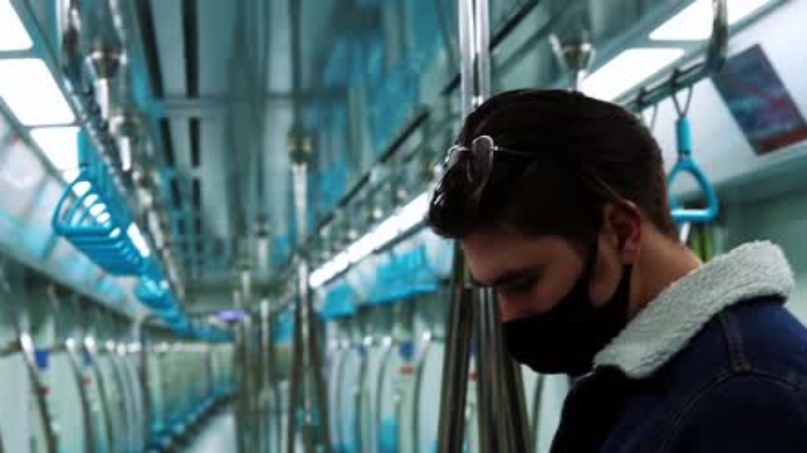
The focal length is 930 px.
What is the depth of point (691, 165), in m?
2.288
